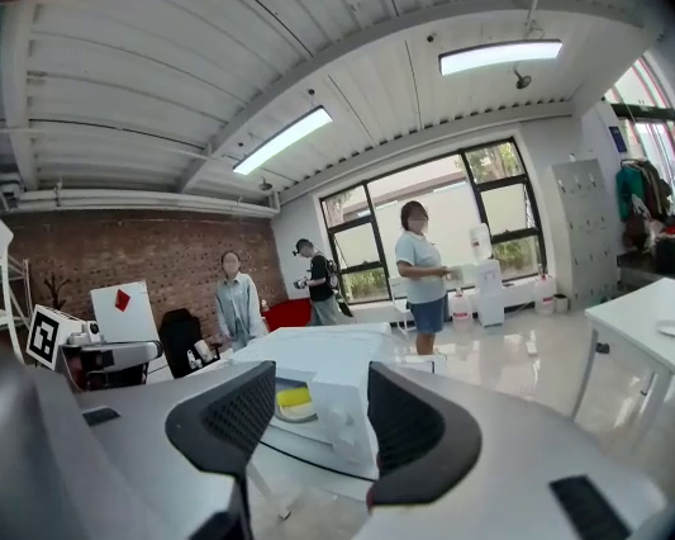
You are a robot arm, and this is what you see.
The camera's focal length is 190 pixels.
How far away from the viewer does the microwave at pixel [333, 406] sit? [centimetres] Close to 31.3 centimetres.
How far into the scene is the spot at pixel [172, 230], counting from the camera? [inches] Looks like 85.7 inches.
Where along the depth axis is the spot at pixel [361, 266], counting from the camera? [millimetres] Depth: 3637 millimetres.
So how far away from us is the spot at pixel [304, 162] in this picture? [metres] 2.839 metres, roughly.
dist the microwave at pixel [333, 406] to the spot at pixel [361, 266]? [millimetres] It comes to 3371 millimetres.
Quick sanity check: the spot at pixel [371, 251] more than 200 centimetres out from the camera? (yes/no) yes
